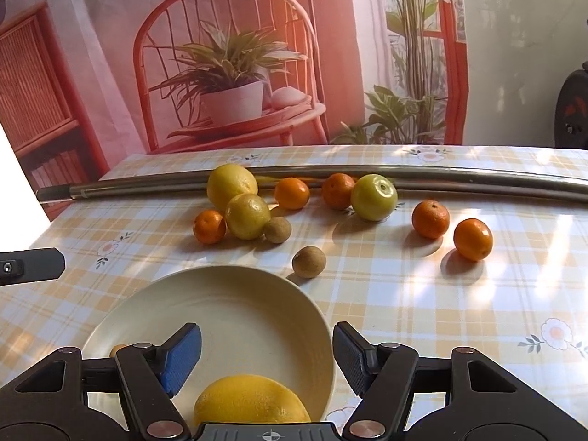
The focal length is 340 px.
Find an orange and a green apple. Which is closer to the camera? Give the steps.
Orange: at (472, 237), depth ≈ 25.3 cm
Green apple: at (373, 193), depth ≈ 31.6 cm
Compare the depths: 25.3 < 31.6
Closer: orange
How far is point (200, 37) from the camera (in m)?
0.606
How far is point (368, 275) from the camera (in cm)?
28.5
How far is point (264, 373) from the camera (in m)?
0.228
